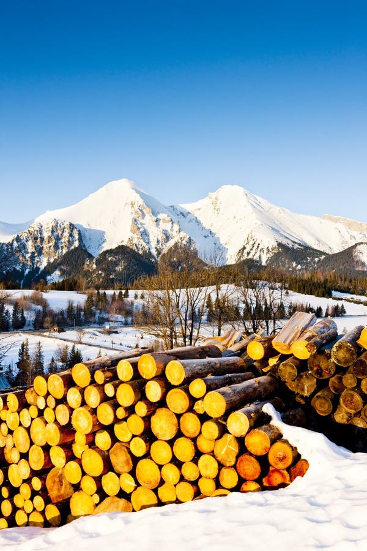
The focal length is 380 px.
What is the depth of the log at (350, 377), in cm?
587.9
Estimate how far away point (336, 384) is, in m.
6.07
